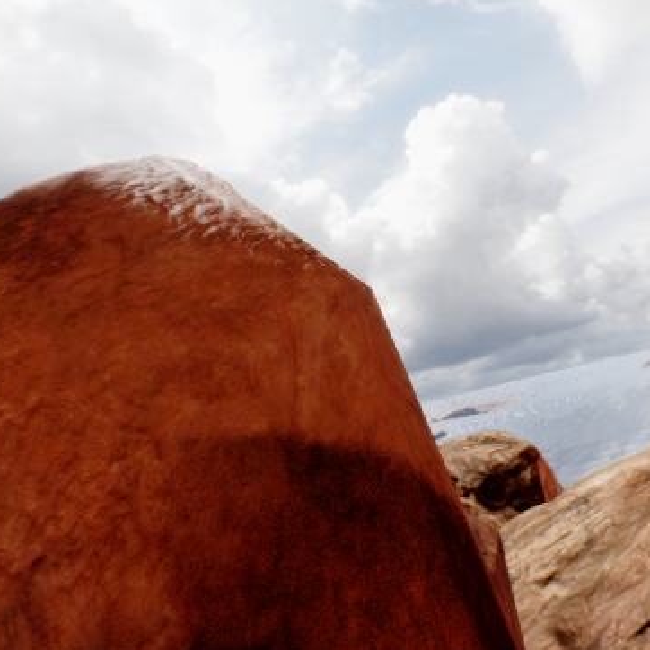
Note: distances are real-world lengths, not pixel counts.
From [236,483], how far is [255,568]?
217 millimetres

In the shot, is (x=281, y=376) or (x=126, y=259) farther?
(x=126, y=259)

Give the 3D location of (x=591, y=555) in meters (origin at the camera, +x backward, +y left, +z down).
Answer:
(-13.47, -6.46, 5.53)

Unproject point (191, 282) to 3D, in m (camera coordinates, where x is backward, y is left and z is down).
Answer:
(-2.08, 0.45, -0.15)

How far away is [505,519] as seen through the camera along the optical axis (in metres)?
25.0

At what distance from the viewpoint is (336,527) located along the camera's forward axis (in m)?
1.59

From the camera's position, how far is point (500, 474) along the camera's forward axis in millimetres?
27101

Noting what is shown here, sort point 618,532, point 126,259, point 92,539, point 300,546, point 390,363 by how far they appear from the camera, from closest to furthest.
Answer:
point 300,546 < point 92,539 < point 390,363 < point 126,259 < point 618,532

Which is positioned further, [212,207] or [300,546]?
[212,207]

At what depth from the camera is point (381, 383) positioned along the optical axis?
1930 mm

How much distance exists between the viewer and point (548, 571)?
565 inches

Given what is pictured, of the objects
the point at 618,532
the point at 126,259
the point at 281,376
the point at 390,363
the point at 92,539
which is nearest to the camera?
the point at 92,539

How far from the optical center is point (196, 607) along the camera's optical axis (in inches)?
56.5

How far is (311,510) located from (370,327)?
0.73m

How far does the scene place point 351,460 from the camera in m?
1.70

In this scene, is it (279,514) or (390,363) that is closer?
(279,514)

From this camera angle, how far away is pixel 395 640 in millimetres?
1461

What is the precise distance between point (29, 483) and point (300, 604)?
85 centimetres

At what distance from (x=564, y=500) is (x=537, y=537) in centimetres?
208

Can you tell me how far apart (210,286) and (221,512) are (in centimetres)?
82

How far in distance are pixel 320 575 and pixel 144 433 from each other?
621mm

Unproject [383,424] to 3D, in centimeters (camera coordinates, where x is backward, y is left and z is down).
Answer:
(-183, -20, 31)

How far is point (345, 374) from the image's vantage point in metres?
1.89
